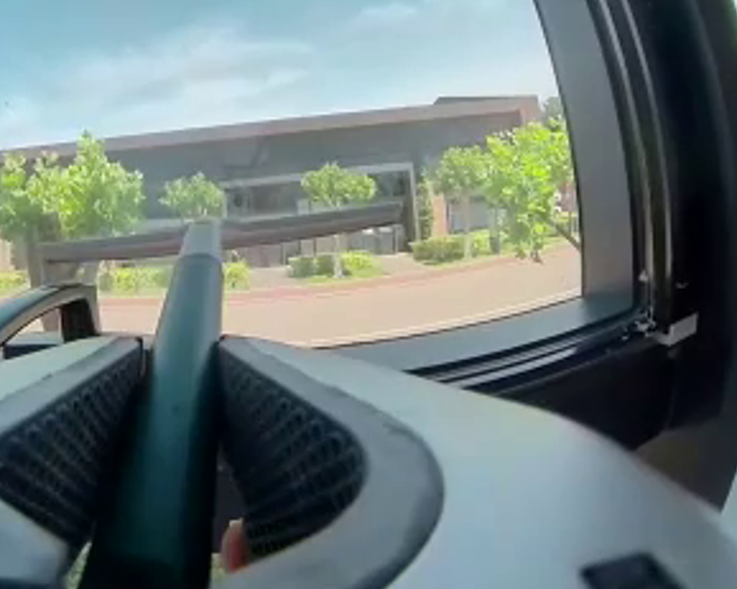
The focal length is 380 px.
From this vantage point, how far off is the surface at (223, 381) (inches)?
4.3
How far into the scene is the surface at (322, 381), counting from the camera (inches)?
3.6
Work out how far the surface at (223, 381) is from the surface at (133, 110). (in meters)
0.251
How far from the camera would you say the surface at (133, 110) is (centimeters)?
23.9
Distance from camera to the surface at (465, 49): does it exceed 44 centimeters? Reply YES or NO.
NO
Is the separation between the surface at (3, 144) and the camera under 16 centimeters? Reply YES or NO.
NO
